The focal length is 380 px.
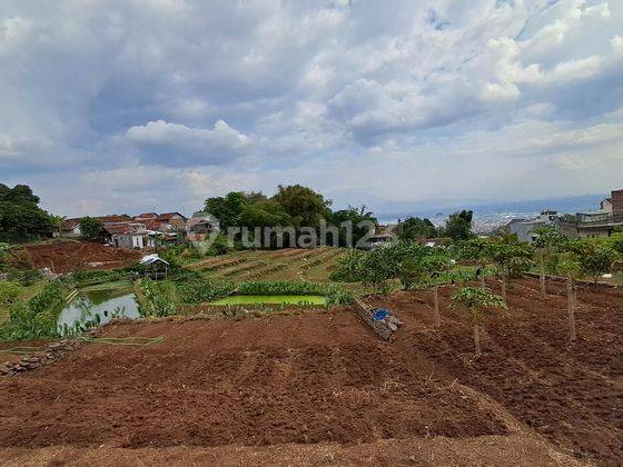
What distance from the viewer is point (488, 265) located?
80.3 feet

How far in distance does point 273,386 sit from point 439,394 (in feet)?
10.8

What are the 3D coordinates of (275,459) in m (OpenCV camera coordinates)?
(-0.52, 3.24, 5.35)

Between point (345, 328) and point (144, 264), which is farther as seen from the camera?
point (144, 264)

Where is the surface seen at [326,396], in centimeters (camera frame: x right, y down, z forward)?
(28, 317, 732)

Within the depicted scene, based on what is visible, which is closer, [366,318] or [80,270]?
[366,318]

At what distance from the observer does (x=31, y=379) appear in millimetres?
8539

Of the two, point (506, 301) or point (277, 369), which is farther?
point (506, 301)

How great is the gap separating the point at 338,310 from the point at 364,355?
4899 mm

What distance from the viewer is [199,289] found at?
65.6 ft

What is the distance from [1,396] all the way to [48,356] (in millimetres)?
2458

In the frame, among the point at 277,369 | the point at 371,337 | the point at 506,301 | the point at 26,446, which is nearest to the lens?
the point at 26,446

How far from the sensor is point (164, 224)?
246 ft

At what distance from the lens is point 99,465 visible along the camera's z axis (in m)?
5.21

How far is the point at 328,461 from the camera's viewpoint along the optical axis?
17.3ft

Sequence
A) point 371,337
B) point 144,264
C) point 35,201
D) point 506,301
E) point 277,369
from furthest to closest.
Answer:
1. point 35,201
2. point 144,264
3. point 506,301
4. point 371,337
5. point 277,369

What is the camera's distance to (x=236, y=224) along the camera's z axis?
51.3 meters

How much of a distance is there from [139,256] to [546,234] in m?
35.5

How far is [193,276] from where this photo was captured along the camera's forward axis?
26048 millimetres

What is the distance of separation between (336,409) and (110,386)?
5.02 m

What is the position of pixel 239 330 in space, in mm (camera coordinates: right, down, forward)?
(-2365, 3197, 12184)

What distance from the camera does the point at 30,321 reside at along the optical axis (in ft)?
46.1

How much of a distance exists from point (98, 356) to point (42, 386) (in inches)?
82.4
